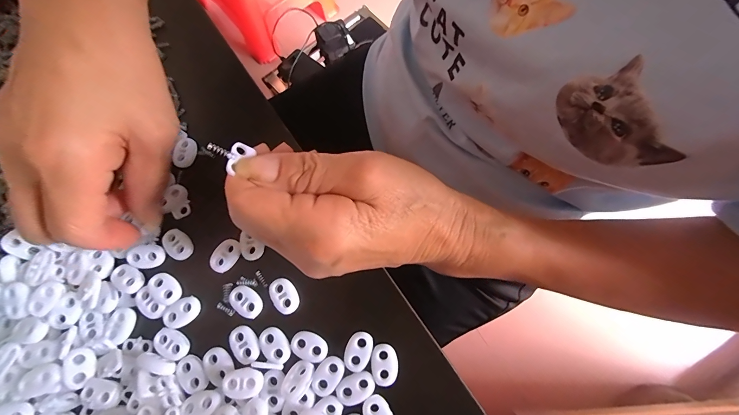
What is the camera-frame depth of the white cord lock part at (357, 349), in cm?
19.7
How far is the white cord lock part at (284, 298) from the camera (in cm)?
20.9
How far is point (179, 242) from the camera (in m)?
0.22
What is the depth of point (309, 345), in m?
0.20
